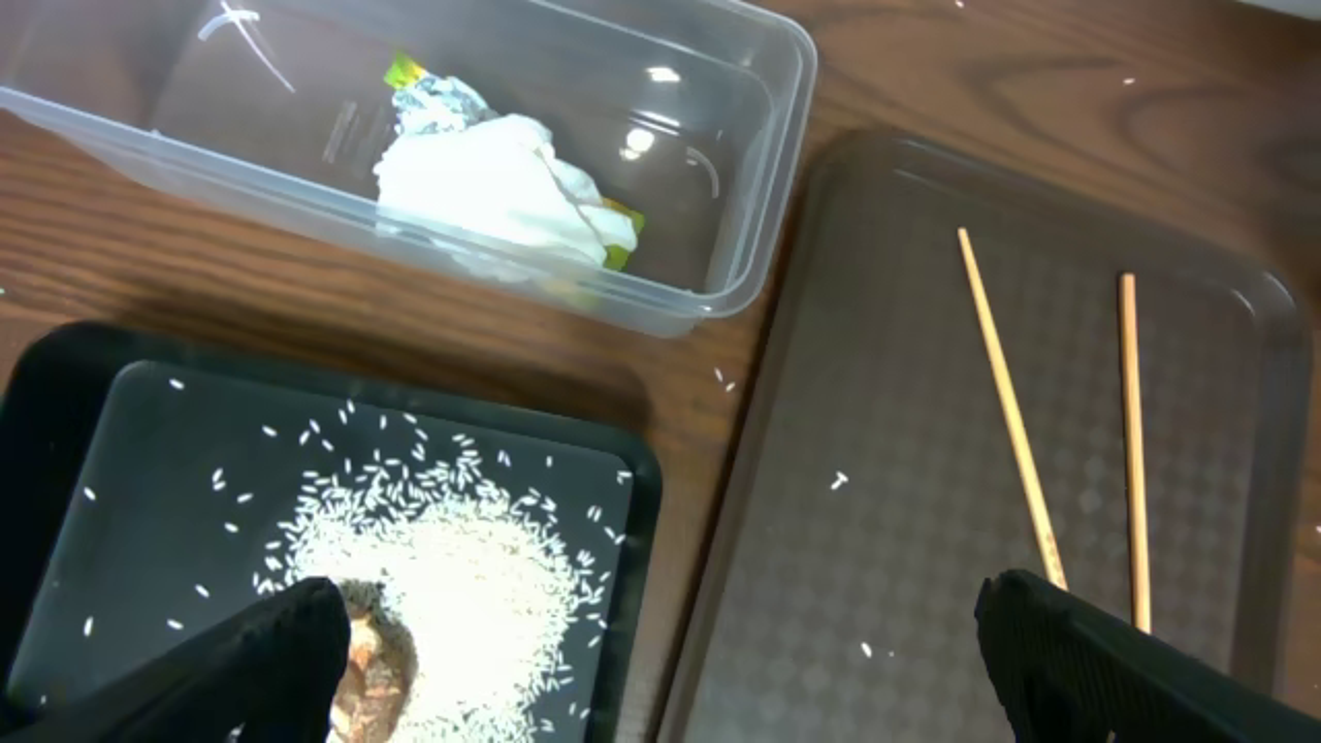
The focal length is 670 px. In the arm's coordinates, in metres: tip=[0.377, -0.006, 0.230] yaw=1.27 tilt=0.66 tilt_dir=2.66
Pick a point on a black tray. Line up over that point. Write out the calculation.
Black tray: at (139, 411)
Spot straight below the gripper: (594, 533)
Gap right in the picture ≈ -0.214 m
Gap up in the picture ≈ 0.054 m
Picture right, in the arm's axes = (cos(yaw), sin(yaw)) = (cos(1.27), sin(1.27)) = (0.296, 0.955)
Picture up, in the arm's axes = (-sin(yaw), cos(yaw)) = (-0.955, 0.296)
Move = gap right · picture right + gap up · picture up = -0.214 · (0.296, 0.955) + 0.054 · (-0.955, 0.296) = (-0.115, -0.188) m
Goal = tip + move = (0.377, -0.006) + (-0.115, -0.188) = (0.262, -0.194) m
Distance to move = √((-0.115)² + (-0.188)²) = 0.220 m
Already lined up (within 0.02 m)? 0.220 ≥ 0.02, so no
